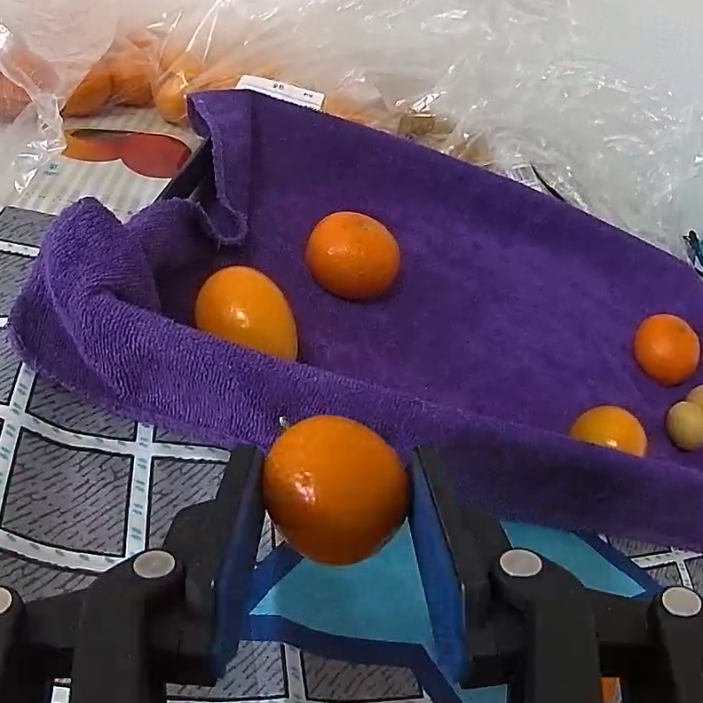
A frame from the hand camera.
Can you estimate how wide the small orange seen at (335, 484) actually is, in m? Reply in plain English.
The width across the small orange seen at (335, 484) works out to 0.030 m.
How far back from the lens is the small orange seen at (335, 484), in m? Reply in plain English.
From the lens, the small orange seen at (335, 484) is about 0.103 m away.
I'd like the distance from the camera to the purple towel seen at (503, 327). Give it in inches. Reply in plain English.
In camera coordinates, the purple towel seen at (503, 327) has a depth of 10.1 in.
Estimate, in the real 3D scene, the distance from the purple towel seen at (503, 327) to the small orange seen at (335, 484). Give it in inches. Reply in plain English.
The distance separating the purple towel seen at (503, 327) and the small orange seen at (335, 484) is roughly 6.9 in.
